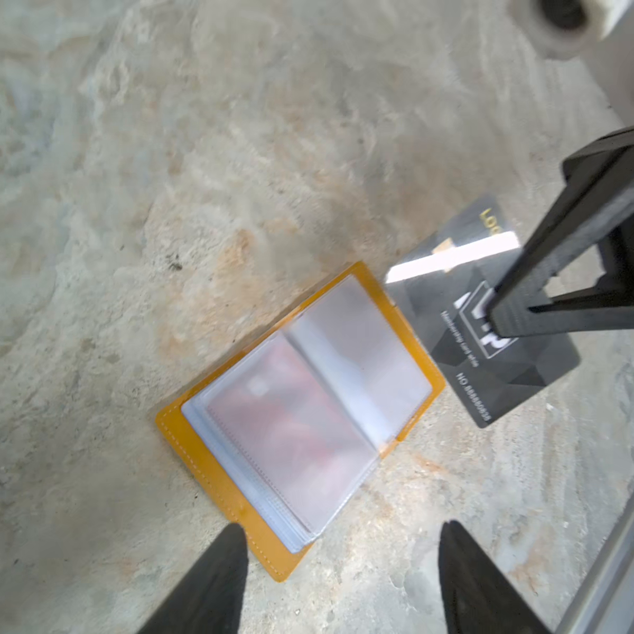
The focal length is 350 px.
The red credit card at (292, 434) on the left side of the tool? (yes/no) yes
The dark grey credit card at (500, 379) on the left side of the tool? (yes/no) no
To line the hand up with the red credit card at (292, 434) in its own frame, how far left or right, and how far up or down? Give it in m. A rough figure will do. left by 0.03 m, down by 0.05 m
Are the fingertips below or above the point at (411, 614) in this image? above
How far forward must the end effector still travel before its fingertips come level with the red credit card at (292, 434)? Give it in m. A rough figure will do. 0.09 m
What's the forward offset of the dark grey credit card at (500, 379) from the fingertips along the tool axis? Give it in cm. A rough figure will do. 7 cm
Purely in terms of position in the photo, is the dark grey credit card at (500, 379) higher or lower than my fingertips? higher
